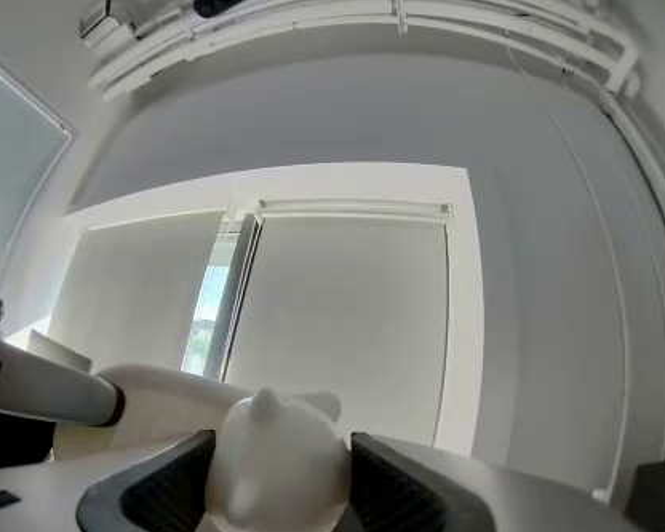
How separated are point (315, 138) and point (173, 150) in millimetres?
759

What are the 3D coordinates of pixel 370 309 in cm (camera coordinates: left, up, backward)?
(-12.3, -13.6, -77.5)

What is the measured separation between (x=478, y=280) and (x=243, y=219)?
890 millimetres

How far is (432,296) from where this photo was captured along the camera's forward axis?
77.7 cm

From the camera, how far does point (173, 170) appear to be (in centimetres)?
95.5

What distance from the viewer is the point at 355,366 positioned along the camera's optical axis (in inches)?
27.49

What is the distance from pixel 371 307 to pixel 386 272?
0.436 feet

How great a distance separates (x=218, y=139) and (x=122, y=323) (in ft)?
3.12

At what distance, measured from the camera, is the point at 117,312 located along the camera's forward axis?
0.82 m

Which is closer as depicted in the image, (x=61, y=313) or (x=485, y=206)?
(x=485, y=206)

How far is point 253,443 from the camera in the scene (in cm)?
6.5

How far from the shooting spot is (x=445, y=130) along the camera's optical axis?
2.754 feet

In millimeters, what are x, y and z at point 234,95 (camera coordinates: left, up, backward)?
(506, 1008, -1205)

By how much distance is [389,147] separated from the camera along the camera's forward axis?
2.665 feet

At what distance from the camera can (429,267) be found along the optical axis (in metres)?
0.82

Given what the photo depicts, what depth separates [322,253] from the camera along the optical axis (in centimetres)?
88.0

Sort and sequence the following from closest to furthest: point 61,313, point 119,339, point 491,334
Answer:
point 491,334, point 119,339, point 61,313

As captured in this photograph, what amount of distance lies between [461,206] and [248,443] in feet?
2.89

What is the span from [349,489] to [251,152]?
1041 mm

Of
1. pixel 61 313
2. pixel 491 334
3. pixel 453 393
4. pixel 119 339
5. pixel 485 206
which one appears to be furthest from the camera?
pixel 61 313

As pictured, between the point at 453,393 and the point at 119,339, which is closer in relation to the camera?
the point at 453,393

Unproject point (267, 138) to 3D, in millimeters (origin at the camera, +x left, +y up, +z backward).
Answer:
(242, 529, -929)

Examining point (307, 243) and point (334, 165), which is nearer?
point (334, 165)
